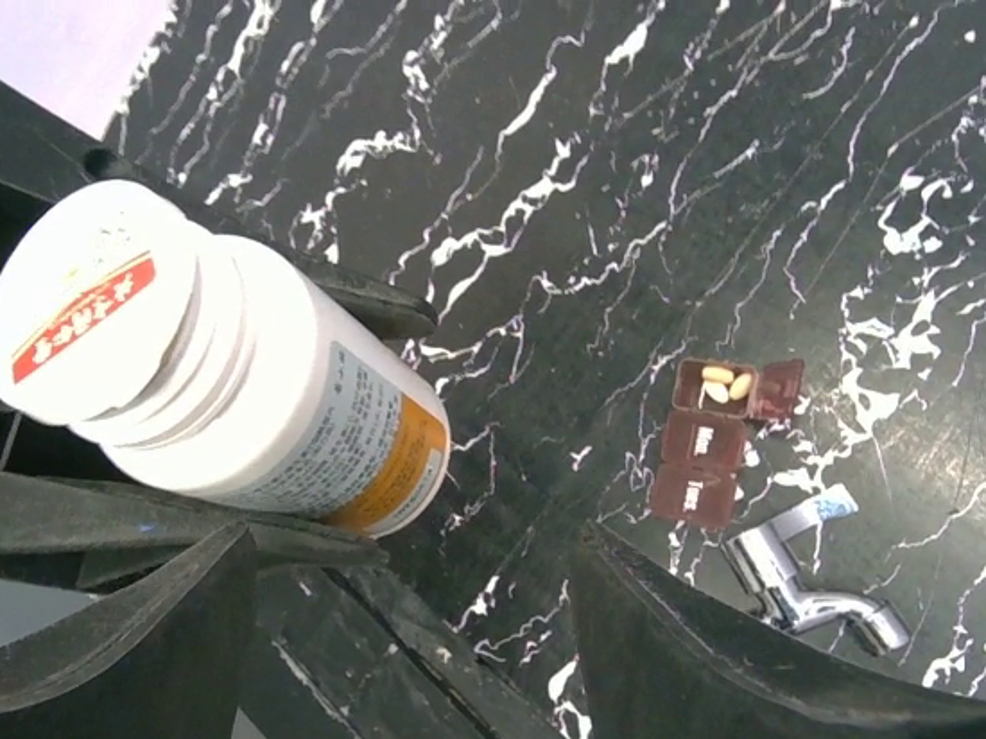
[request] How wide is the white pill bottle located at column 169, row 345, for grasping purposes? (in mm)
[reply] 46 millimeters.
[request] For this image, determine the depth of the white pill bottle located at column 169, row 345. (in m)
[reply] 0.114 meters.
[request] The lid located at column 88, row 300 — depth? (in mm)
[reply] 117 millimeters.
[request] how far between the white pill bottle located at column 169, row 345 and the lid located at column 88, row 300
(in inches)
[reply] 0.6 inches.
